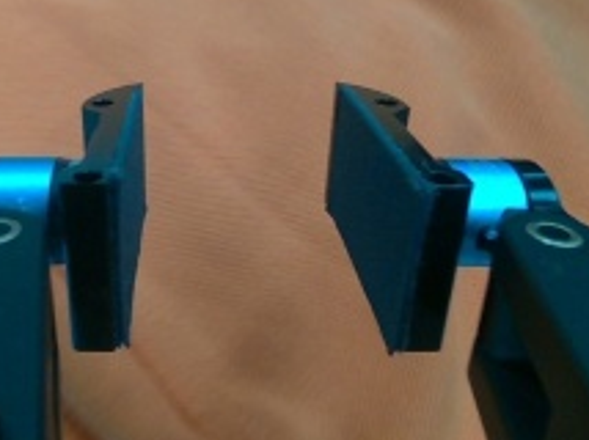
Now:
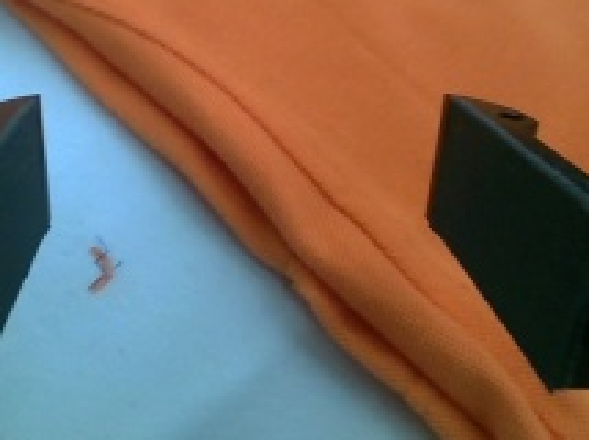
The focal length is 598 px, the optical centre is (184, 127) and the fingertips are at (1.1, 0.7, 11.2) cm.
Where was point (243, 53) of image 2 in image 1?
out of view
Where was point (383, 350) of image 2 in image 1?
out of view
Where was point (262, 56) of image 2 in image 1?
[11, 136]
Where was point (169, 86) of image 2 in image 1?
out of view
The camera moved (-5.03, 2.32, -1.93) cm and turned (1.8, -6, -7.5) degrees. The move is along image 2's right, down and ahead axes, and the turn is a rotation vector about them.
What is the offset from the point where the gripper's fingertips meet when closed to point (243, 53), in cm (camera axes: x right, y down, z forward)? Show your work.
Same point in image 1: out of view, so can't triangulate
Depth by eye ≈ 17.3 cm
Right of the camera = (x - centre x) * depth / focal length = (243 - 184) * 17.3 / 598 = 1.7 cm
Down from the camera = (y - centre y) * depth / focal length = (53 - 127) * 17.3 / 598 = -2.1 cm
From the fingertips = (right, down, depth) - fingertips = (1.7, -2.1, 17.3) - (1.1, 0.7, 11.2) = (0.6, -2.8, 6.1) cm
Between the fingers? no
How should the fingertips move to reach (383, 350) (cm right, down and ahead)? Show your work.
Same point in image 1: out of view, so can't triangulate
Depth by eye ≈ 13.5 cm
Right of the camera = (x - centre x) * depth / focal length = (383 - 184) * 13.5 / 598 = 4.5 cm
Down from the camera = (y - centre y) * depth / focal length = (350 - 127) * 13.5 / 598 = 5.0 cm
From the fingertips = (right, down, depth) - fingertips = (4.5, 5.0, 13.5) - (1.1, 0.7, 11.2) = (3.4, 4.3, 2.3) cm
Between the fingers? no
